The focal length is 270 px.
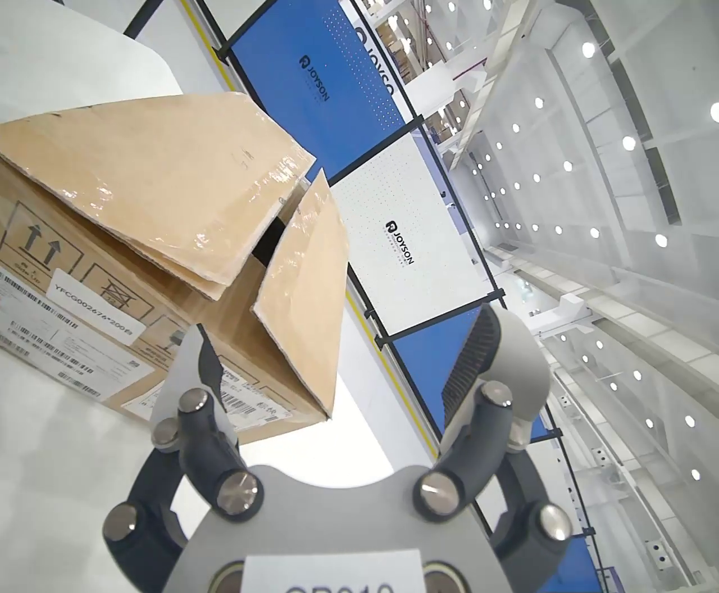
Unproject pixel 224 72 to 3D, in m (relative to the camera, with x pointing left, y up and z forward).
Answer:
(1.042, 1.944, 2.139)

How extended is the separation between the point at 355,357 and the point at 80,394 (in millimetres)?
1904

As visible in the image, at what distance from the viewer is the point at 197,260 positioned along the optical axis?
153 millimetres

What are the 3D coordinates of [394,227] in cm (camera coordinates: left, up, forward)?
(-37.7, 62.8, 229.8)

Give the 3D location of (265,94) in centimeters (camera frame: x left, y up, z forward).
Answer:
(71.8, 179.3, 223.4)

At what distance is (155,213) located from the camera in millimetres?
146

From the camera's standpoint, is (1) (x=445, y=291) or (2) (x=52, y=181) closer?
(2) (x=52, y=181)

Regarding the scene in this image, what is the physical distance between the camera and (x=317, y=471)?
403 mm

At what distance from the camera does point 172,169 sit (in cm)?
16.9

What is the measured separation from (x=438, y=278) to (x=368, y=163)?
113.4 cm

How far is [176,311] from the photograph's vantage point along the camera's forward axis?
152 mm

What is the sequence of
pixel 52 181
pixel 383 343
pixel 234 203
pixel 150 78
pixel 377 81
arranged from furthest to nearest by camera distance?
pixel 383 343, pixel 377 81, pixel 150 78, pixel 234 203, pixel 52 181

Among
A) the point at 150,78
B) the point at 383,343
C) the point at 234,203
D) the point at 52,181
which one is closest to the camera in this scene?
the point at 52,181

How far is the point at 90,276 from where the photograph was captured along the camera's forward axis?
0.138 metres

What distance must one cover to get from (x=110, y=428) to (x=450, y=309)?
2424 mm

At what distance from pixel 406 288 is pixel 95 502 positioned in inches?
93.14

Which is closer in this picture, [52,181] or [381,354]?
[52,181]

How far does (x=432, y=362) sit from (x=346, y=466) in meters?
2.299

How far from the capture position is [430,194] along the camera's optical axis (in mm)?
2141

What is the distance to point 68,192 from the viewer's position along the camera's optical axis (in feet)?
0.382

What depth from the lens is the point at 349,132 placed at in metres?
2.148

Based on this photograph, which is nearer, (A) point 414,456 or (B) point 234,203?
(B) point 234,203

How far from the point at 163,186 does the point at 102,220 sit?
4.6 cm
